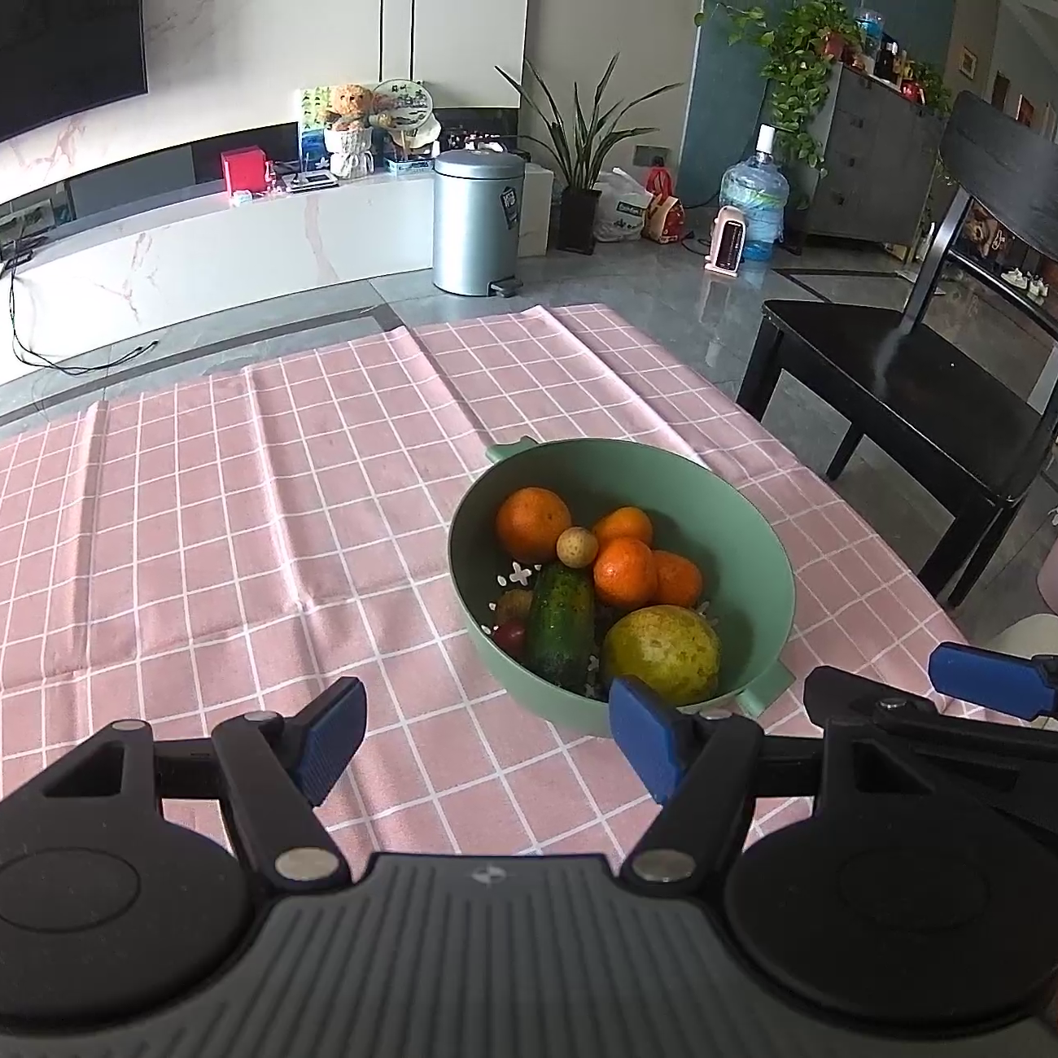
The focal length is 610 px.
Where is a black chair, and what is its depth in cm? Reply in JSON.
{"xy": [915, 382], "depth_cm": 63.7}
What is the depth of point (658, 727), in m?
0.102
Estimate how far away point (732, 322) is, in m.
1.713
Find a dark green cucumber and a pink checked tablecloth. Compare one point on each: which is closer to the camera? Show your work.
Dark green cucumber: pixel (561, 623), depth ~ 30.4 cm
Pink checked tablecloth: pixel (158, 529), depth ~ 43.0 cm
Depths: 30.4 < 43.0
Answer: dark green cucumber
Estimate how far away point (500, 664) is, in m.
0.282
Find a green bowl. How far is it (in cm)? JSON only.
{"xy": [754, 570], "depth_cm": 35.7}
